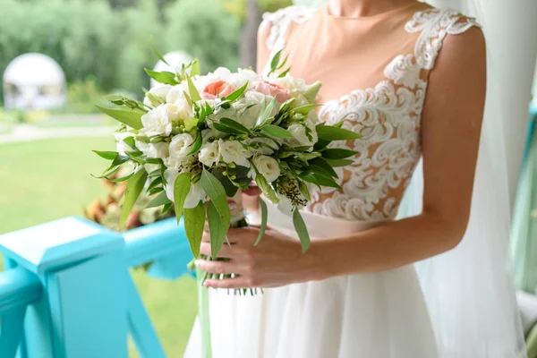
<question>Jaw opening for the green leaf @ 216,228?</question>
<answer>About 2.8cm.</answer>
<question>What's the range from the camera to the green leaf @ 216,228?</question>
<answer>About 105.2cm.</answer>
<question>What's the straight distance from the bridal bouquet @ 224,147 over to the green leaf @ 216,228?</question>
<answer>About 12.2cm.</answer>
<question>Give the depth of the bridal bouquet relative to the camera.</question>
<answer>About 100.5cm.</answer>
